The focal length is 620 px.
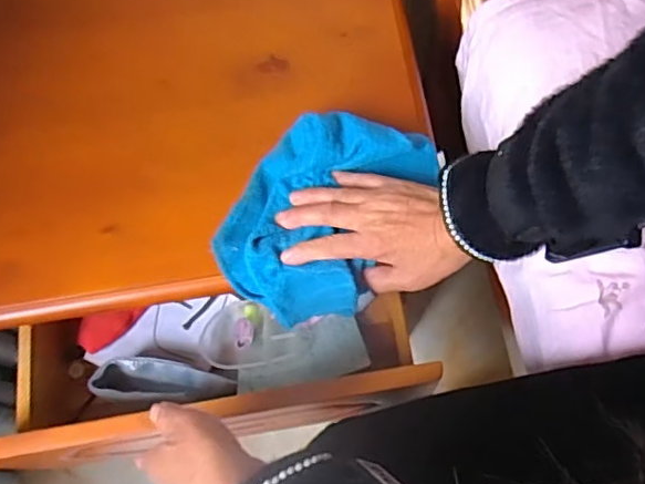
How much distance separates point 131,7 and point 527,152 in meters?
0.46

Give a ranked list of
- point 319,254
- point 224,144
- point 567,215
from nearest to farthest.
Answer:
1. point 567,215
2. point 319,254
3. point 224,144

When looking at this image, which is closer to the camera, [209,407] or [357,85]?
[209,407]

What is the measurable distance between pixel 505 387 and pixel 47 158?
455mm

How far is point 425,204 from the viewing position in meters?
0.48

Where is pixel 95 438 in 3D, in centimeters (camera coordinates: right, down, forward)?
(-18.6, 16.1, 51.8)

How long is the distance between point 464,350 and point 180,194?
1.912ft

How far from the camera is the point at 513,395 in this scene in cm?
45.1

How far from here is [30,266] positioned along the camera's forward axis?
0.55 meters

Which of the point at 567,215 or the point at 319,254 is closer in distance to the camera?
the point at 567,215

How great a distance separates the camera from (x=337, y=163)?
0.53 metres

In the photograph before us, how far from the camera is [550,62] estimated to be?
0.54 m

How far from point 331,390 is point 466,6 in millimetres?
416

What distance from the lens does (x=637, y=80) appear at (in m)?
0.29

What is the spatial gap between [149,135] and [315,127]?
173 millimetres

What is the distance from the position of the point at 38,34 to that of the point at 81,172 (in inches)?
7.05

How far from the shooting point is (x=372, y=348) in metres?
0.69

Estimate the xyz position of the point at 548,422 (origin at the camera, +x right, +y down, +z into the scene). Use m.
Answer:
(0.157, 0.126, 0.424)

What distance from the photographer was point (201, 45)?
619 mm

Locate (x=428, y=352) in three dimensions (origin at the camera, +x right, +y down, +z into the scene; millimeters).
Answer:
(168, 175, 974)

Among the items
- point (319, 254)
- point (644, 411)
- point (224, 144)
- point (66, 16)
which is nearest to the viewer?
point (644, 411)

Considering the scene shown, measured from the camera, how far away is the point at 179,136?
594 mm
